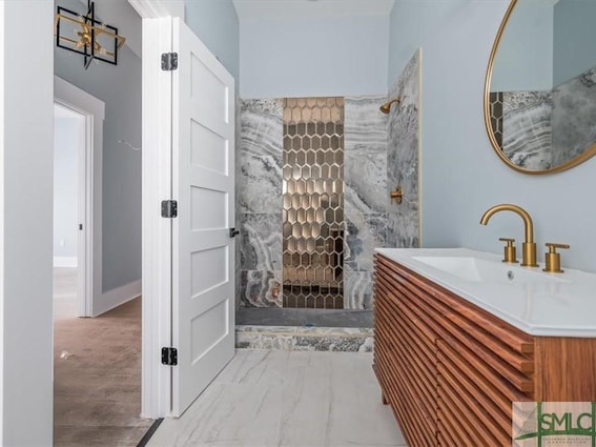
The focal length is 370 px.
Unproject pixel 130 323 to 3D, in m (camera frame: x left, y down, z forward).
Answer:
(1.49, 0.89, 3.21)

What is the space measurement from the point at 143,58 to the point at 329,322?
223 cm

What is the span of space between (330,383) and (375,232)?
1.56m

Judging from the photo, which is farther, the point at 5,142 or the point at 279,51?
the point at 279,51

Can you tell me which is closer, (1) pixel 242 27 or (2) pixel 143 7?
(2) pixel 143 7

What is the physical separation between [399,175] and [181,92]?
1.80 meters

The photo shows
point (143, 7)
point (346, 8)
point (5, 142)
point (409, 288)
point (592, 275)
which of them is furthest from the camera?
point (346, 8)

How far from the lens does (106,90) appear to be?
3595 millimetres

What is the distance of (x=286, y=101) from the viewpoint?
3430mm

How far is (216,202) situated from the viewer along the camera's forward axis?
2257 mm

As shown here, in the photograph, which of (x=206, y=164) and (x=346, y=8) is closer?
(x=206, y=164)

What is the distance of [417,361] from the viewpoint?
1.16 m

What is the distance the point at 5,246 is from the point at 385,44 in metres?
3.42

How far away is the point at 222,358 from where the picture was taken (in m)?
2.37

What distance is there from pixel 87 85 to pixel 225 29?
1420 millimetres

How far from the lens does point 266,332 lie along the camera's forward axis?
9.11 feet

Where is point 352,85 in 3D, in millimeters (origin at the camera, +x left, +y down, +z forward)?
(-501, -1272, 3408)

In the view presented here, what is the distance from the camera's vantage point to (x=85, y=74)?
10.6 feet

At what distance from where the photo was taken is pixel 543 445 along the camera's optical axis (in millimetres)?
594

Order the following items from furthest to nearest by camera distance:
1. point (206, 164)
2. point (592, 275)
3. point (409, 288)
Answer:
point (206, 164) > point (409, 288) > point (592, 275)

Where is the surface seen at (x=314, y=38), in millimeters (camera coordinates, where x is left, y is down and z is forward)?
(-153, -1717, 3407)

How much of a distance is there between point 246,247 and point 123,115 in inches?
81.7

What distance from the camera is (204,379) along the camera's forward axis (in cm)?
208
